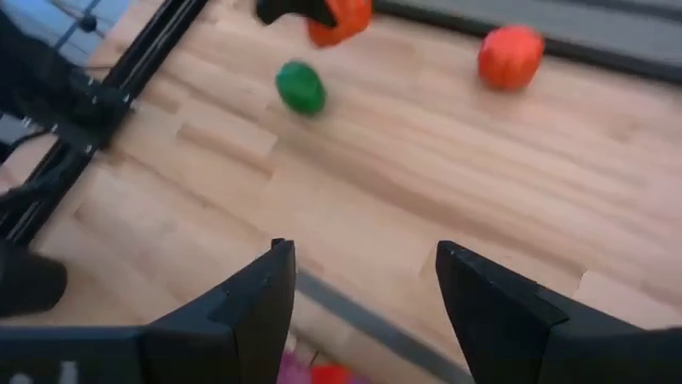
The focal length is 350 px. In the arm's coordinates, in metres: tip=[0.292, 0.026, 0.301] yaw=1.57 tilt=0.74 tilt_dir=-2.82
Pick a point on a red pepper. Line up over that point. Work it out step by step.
Red pepper: at (335, 35)
Where the gripper would land: (426, 298)
Error right in the image ≈ -0.075 m
Error up in the image ≈ 0.293 m
Image right, in the arm's axes = (cos(yaw), sin(yaw)) = (cos(1.57), sin(1.57)) = (0.001, 1.000)
Image up, in the arm's axes = (-sin(yaw), cos(yaw)) = (-1.000, 0.001)
Move = error right * image right + error up * image up = -0.075 * (0.001, 1.000) + 0.293 * (-1.000, 0.001) = (-0.293, -0.075) m
New position = tip + move = (0.292, 0.026) + (-0.293, -0.075) = (-0.001, -0.049) m
Distance to move = sqrt((-0.293)^2 + (-0.075)^2) = 0.302 m
Lined up before the move (within 0.02 m)? 0.302 >= 0.02, so no
